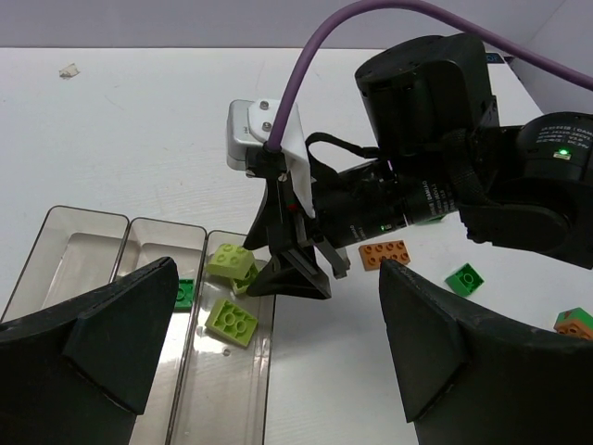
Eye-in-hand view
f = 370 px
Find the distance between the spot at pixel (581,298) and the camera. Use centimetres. Around 51.8 cm
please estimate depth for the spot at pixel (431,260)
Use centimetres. Around 49.5 cm
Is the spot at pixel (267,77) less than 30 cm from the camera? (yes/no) No
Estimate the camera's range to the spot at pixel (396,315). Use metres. Around 0.125 m
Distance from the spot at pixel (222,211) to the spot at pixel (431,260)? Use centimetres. Around 28.8 cm
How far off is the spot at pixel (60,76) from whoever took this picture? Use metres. Around 0.507 m
